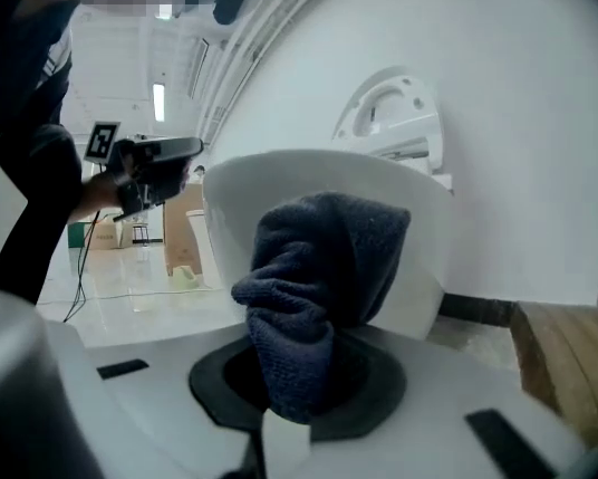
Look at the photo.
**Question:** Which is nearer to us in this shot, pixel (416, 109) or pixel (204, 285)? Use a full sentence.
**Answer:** Of pixel (416, 109) and pixel (204, 285), the camera is closer to pixel (416, 109).

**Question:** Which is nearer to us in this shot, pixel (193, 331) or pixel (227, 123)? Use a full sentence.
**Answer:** Of pixel (193, 331) and pixel (227, 123), the camera is closer to pixel (193, 331).

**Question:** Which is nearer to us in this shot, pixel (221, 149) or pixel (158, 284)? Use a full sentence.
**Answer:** Of pixel (221, 149) and pixel (158, 284), the camera is closer to pixel (158, 284).

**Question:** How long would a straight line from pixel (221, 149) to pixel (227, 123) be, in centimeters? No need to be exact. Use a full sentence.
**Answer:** The 3D distance between pixel (221, 149) and pixel (227, 123) comes to 46 cm.

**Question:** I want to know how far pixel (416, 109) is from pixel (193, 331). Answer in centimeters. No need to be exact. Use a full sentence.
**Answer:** Measured point to point, pixel (416, 109) and pixel (193, 331) are 92 cm apart.

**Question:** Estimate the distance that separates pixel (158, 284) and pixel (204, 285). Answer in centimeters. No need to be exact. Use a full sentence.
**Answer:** The real-world distance between pixel (158, 284) and pixel (204, 285) is approximately 27 cm.

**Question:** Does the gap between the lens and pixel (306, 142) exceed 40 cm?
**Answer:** Yes.

